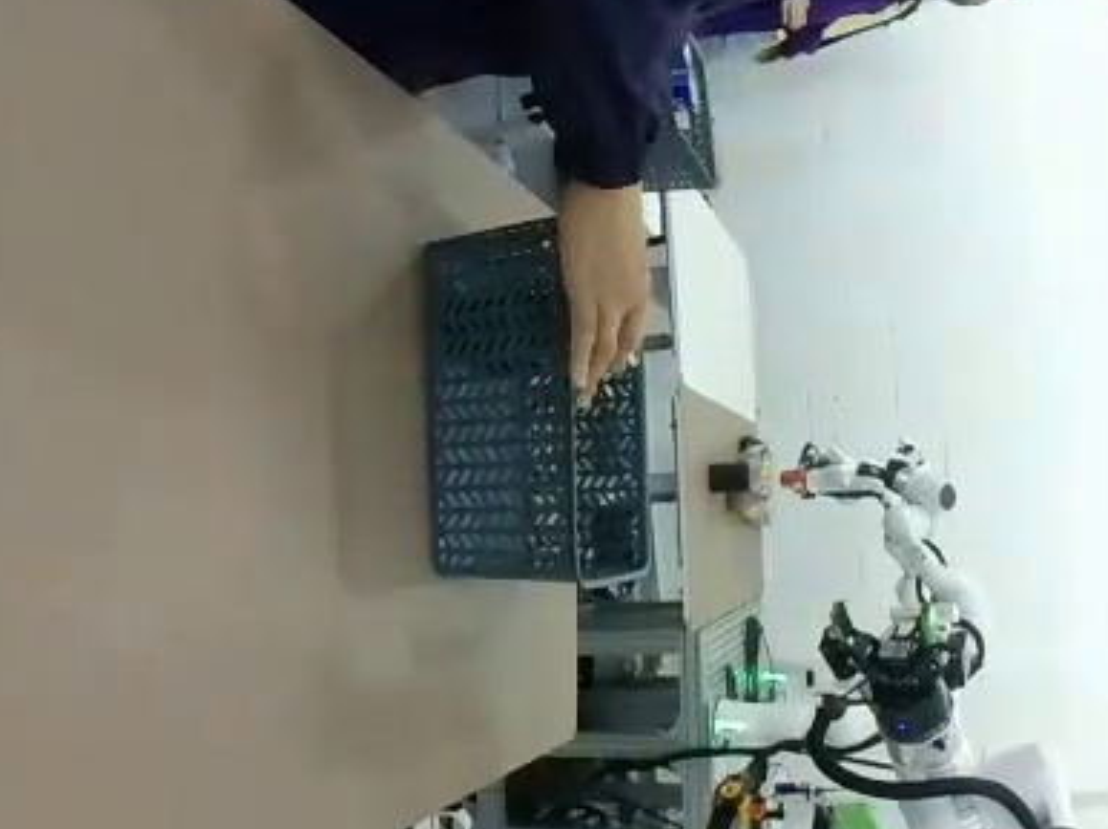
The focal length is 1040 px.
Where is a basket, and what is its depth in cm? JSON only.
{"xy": [532, 474], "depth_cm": 79.3}
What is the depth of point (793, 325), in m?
4.670
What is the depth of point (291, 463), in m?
0.653
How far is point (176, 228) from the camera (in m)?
0.543
